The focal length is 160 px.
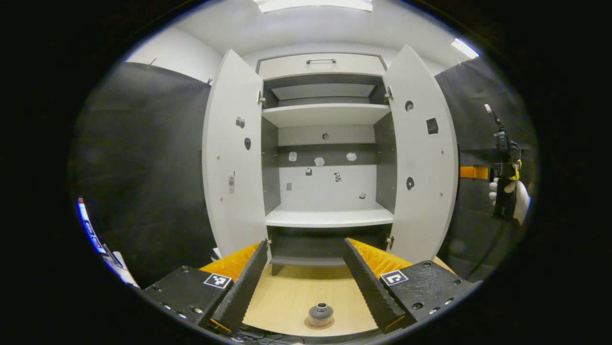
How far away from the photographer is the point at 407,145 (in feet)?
1.159

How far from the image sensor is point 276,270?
0.549 meters

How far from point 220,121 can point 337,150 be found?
0.555m

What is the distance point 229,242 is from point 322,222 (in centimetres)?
32.5

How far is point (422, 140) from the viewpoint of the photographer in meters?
0.271

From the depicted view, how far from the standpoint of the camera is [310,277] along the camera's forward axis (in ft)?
1.719

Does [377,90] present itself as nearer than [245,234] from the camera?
No

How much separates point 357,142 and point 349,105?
11.02 inches

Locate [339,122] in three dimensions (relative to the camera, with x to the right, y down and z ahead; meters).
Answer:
(0.160, -0.276, 0.669)

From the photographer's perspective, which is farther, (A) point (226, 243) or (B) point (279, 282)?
(B) point (279, 282)

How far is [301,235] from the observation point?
0.740 m

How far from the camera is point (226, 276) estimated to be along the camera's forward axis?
74 mm

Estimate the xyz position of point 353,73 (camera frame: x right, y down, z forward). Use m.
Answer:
(0.169, -0.404, 0.408)

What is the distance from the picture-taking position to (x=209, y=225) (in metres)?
0.881

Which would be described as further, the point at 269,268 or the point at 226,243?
the point at 269,268

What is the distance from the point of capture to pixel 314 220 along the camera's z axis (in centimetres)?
52.9

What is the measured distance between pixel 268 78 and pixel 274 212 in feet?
2.000
